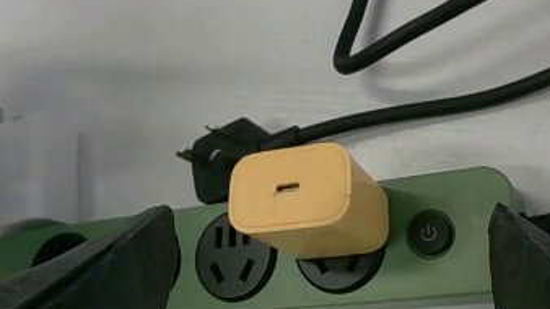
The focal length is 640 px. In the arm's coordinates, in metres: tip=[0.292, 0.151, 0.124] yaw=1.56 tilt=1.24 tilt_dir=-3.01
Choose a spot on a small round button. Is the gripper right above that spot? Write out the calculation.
Small round button: at (430, 231)
Where the gripper would land: (434, 274)
Gap right in the picture ~ 0.000 m
Gap up in the picture ~ 0.015 m
Picture right, in the arm's axes = (cos(yaw), sin(yaw)) = (cos(1.56), sin(1.56)) = (0.011, 1.000)
Picture up, in the arm's axes = (-sin(yaw), cos(yaw)) = (-1.000, 0.011)
Move = gap right * picture right + gap up * picture up = 0.000 * (0.011, 1.000) + 0.015 * (-1.000, 0.011) = (-0.015, 0.000) m
Target = tip + move = (0.292, 0.151) + (-0.015, 0.000) = (0.277, 0.151) m
Distance to move = sqrt((-0.015)**2 + 0.000**2) = 0.015 m
Lined up (within 0.02 m)? 0.015 < 0.02, so yes
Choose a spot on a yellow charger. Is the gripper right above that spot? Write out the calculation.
Yellow charger: at (308, 199)
Where the gripper would land: (434, 274)
Gap right in the picture ~ -0.026 m
Gap up in the picture ~ 0.019 m
Picture right, in the arm's axes = (cos(yaw), sin(yaw)) = (cos(1.56), sin(1.56)) = (0.011, 1.000)
Picture up, in the arm's axes = (-sin(yaw), cos(yaw)) = (-1.000, 0.011)
Move = gap right * picture right + gap up * picture up = -0.026 * (0.011, 1.000) + 0.019 * (-1.000, 0.011) = (-0.019, -0.026) m
Target = tip + move = (0.292, 0.151) + (-0.019, -0.026) = (0.273, 0.125) m
Distance to move = sqrt((-0.019)**2 + (-0.026)**2) = 0.032 m
Lined up (within 0.02 m)? 0.032 >= 0.02, so no
